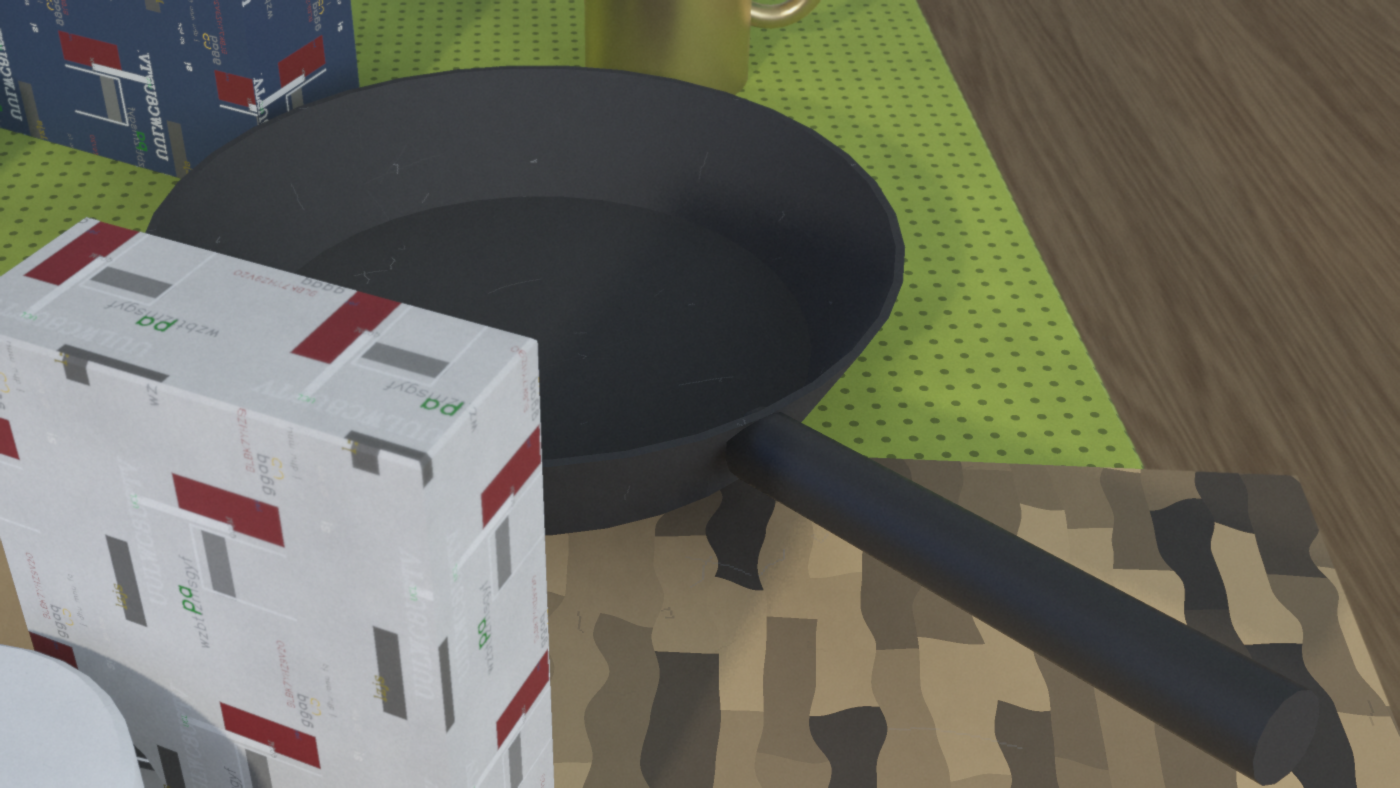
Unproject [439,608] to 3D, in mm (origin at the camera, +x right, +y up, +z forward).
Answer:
(-41, -34, 262)

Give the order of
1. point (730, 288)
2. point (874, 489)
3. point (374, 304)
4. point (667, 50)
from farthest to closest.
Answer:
point (667, 50)
point (730, 288)
point (874, 489)
point (374, 304)

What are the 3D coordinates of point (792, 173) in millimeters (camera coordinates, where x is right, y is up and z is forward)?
(33, 78, 590)

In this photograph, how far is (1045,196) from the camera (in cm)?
204.3

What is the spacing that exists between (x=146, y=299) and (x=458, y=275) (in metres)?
0.31

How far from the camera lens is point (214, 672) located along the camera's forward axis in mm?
295

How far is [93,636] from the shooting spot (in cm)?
30.4

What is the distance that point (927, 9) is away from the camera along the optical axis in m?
2.49

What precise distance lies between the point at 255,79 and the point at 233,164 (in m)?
0.04

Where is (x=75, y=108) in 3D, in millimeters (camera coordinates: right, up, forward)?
(-241, 110, 643)

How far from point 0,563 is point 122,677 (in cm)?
18.0

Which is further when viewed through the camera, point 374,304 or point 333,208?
point 333,208

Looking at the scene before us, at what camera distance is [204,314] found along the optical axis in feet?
0.90

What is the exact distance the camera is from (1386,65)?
7.787ft

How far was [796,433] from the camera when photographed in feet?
1.46

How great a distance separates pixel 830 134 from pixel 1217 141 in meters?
1.63

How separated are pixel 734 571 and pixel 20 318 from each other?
241 millimetres

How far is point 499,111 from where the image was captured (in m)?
0.62

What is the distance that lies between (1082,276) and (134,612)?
169.9cm

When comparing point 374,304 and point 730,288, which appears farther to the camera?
point 730,288

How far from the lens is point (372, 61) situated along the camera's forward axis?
0.73 metres

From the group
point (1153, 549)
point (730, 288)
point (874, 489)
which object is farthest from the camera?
point (730, 288)
